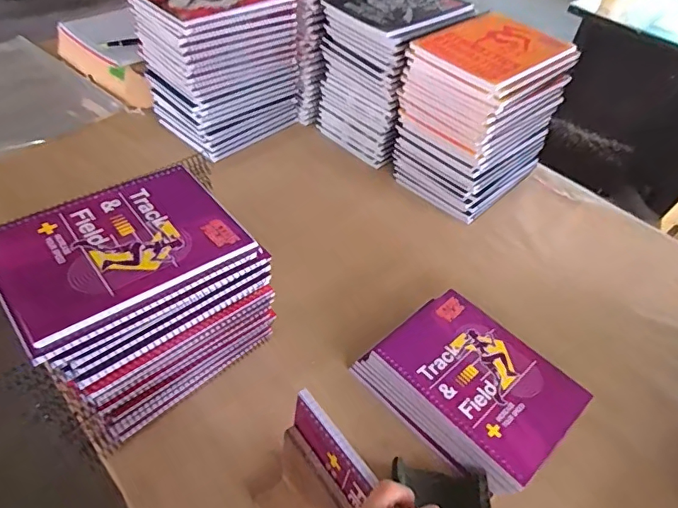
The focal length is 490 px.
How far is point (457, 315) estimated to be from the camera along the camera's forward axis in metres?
0.618

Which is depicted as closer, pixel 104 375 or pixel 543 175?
pixel 104 375

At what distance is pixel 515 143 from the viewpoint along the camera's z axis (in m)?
0.789

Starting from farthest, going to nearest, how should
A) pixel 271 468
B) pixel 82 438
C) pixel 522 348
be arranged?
pixel 522 348
pixel 271 468
pixel 82 438

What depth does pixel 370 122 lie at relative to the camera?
0.879 m

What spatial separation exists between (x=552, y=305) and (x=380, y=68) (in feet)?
1.503

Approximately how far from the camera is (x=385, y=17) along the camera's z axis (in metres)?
0.791

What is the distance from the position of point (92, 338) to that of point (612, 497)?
54.5cm

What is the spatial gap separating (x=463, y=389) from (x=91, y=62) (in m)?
1.052

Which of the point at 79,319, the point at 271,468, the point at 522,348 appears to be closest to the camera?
the point at 79,319

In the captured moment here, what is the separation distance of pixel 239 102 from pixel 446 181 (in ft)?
1.273

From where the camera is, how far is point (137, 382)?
47.6 cm

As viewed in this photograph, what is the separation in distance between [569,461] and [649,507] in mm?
83

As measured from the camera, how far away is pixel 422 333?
23.62 inches

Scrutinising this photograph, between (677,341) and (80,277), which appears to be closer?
(80,277)

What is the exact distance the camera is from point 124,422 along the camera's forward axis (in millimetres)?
506

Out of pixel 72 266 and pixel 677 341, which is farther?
pixel 677 341

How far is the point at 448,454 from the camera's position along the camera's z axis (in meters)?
0.516

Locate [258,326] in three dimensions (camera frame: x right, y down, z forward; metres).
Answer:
(-0.097, 0.087, 0.583)

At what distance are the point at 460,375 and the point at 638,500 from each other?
0.732 feet

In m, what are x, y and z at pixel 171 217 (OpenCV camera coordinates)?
(-0.168, -0.036, 0.494)

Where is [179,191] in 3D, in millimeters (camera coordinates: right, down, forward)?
(-170, -66, 524)

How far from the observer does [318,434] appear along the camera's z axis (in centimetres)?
39.0
